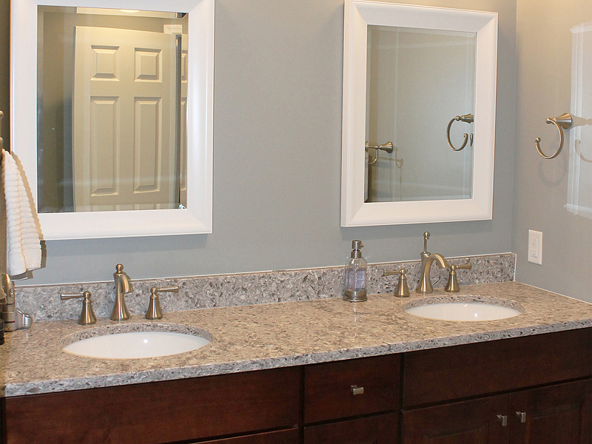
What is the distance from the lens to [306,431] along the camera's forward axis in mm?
1391

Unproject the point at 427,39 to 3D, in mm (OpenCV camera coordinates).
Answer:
(443, -616, 1950)

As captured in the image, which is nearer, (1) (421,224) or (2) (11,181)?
(2) (11,181)

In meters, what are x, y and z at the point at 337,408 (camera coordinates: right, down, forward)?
(0.10, 0.46, 1.42)

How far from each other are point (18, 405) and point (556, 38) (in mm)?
1870

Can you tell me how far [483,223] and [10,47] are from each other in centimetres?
161

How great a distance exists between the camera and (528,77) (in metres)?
2.03

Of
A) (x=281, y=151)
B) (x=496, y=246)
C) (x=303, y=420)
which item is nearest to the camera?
(x=303, y=420)

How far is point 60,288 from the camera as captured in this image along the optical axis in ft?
5.20

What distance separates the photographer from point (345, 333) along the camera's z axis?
150cm

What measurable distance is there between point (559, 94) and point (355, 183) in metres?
0.73

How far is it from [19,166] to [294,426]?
3.20ft

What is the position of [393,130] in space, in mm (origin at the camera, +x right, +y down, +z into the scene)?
(325, -305, 1927)

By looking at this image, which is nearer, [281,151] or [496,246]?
[281,151]

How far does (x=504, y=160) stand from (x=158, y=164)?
1238 mm

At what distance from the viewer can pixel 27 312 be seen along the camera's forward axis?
5.11ft

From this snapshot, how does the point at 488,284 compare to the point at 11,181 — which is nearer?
the point at 11,181

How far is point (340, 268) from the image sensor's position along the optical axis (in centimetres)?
188

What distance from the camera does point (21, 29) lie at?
58.9 inches

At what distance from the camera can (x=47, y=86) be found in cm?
154

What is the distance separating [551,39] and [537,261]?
751 millimetres

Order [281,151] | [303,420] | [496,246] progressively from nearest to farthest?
[303,420]
[281,151]
[496,246]

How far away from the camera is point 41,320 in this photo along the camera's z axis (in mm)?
1570
